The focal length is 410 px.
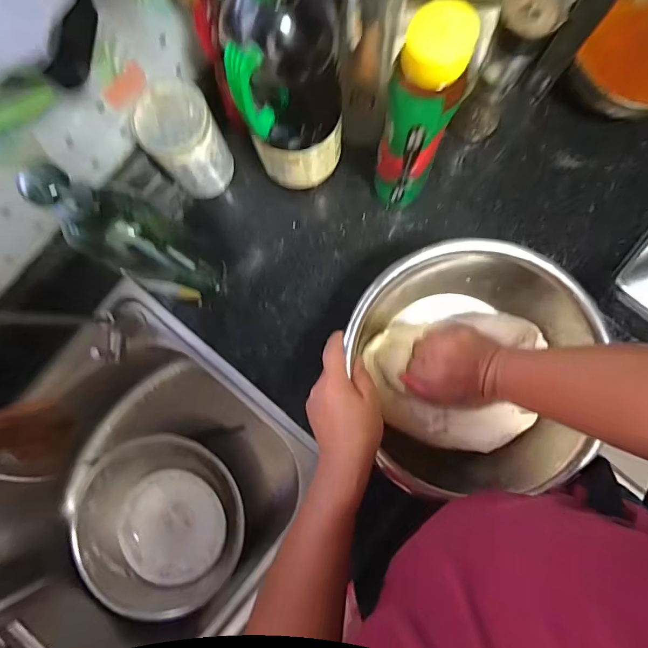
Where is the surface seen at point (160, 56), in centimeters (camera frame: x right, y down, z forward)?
(-18.2, -29.8, 46.3)

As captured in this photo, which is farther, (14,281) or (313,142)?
(14,281)

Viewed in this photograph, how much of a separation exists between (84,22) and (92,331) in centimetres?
35.6

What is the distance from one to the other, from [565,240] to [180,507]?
28.61 inches

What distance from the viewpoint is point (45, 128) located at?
408mm

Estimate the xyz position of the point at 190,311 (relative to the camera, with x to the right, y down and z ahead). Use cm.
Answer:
(-17.7, -1.7, 55.0)

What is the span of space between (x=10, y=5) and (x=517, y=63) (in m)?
0.444

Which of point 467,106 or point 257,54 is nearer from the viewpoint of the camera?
point 257,54

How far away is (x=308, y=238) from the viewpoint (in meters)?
0.549

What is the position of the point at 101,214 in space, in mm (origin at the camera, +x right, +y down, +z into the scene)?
(-177, -87, 329)

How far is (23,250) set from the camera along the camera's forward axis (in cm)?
49.3

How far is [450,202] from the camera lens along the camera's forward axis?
546 mm

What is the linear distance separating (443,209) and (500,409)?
264 mm

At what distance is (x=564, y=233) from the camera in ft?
1.774

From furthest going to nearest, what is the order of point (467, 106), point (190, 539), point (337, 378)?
point (190, 539)
point (467, 106)
point (337, 378)

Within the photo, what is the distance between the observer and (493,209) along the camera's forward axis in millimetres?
545

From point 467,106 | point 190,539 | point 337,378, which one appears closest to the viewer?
point 337,378

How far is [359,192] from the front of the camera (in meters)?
0.557

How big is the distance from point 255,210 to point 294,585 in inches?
17.06

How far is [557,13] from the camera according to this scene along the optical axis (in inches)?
15.09

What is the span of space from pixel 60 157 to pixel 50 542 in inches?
23.75

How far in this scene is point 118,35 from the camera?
0.407 metres

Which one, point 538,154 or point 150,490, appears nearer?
point 538,154
